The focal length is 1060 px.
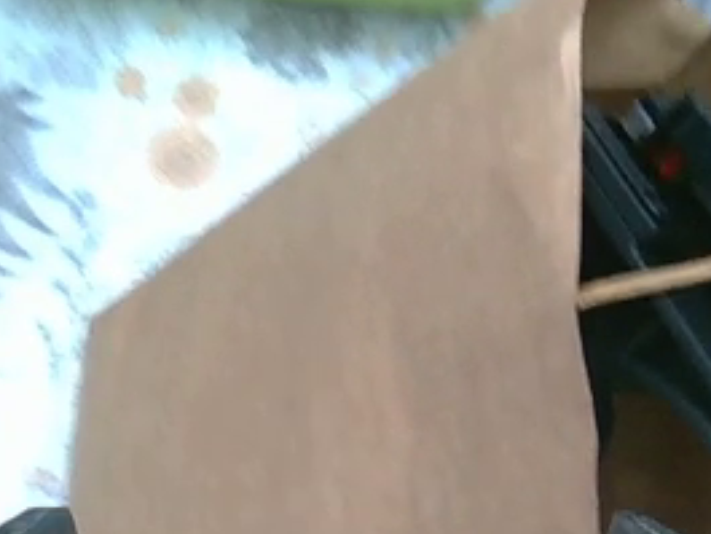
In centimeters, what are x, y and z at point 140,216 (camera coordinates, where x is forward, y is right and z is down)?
(58.4, -11.7, -2.7)

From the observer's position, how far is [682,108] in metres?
0.25

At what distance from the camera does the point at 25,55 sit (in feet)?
2.01

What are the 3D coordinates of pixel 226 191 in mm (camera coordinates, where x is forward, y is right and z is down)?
(603, -72, -41)

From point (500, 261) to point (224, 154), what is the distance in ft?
1.35

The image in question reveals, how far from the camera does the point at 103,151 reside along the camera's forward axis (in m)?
0.60

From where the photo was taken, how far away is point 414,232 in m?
0.24

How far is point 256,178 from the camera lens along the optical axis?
24.03 inches

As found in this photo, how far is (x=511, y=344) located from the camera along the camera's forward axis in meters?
0.21

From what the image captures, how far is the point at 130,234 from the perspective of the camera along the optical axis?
0.58m

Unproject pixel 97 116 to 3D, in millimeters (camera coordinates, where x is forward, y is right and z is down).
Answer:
(605, -144, -83)

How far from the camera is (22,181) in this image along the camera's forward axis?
0.58 metres

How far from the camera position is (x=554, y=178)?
8.27 inches
